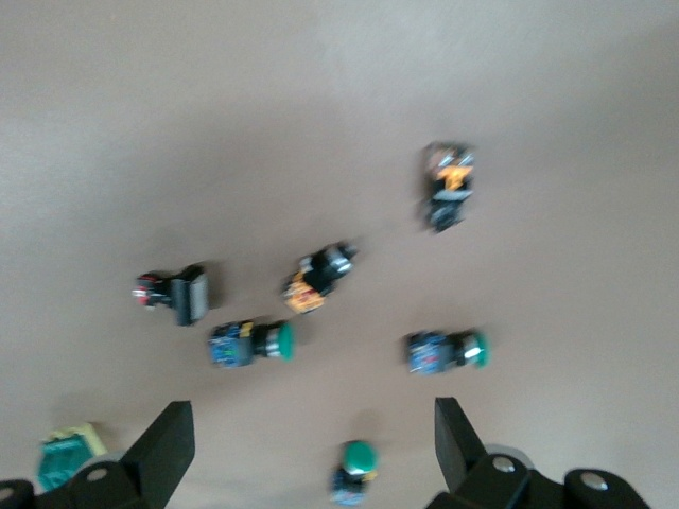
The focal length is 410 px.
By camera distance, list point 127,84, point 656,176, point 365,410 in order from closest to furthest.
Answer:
point 127,84, point 656,176, point 365,410

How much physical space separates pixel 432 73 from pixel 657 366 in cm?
42.4

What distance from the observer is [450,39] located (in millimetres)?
331

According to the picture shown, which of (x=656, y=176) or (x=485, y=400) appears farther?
(x=485, y=400)

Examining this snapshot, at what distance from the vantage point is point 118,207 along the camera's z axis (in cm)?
36.7

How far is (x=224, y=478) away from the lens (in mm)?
501

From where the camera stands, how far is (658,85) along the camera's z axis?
35.3cm

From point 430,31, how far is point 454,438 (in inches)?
12.41

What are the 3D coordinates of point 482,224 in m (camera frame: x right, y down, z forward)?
(0.134, -0.031, 0.393)

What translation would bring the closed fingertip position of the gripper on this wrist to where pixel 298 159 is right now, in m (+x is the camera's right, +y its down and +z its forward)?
(-0.027, -0.145, 0.196)

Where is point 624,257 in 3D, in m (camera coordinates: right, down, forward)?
(0.288, 0.001, 0.415)

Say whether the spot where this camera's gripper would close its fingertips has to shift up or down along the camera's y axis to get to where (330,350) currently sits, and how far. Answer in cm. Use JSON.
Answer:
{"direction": "down", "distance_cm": 4.1}

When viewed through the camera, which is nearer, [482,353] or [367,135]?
[367,135]

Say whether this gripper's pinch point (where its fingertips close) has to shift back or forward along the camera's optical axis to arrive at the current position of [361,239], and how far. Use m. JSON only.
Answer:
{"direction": "forward", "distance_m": 0.228}

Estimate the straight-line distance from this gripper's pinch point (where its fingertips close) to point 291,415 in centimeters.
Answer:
33.2

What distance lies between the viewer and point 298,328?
0.42 metres

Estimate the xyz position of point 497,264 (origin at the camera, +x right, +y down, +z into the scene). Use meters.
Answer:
(0.155, 0.008, 0.410)

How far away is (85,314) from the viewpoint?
1.330ft

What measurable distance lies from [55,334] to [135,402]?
0.11 m

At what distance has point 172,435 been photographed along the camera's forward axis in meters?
0.13

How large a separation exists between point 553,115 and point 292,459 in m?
0.47

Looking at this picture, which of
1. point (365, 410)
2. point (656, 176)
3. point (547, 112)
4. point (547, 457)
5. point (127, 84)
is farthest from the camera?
point (547, 457)

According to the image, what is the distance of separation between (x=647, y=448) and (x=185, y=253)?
609 mm

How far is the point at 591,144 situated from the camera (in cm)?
36.9

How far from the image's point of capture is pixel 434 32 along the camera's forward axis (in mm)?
328

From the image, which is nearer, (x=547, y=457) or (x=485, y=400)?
(x=485, y=400)

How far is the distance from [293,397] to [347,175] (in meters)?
0.25
